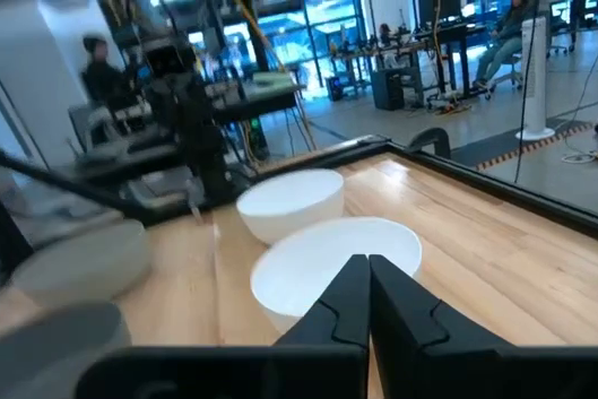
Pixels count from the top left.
Which of the dark grey bowl located at (32,365) and the white bowl located at (296,269) sits nearer to my fingertips?
=> The white bowl — that one's closer.
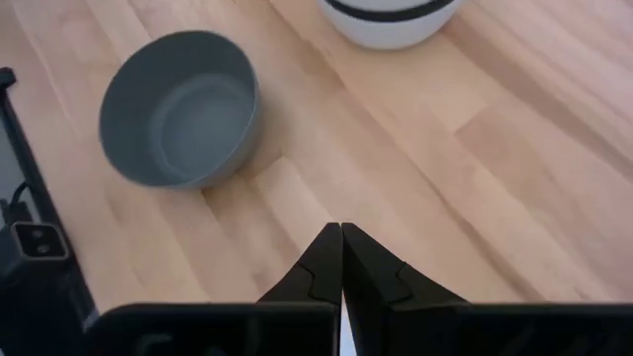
Which of the white bowl located at (377,35) and the light grey bowl located at (181,120) sits nearer to my fingertips?
=> The white bowl — that one's closer.
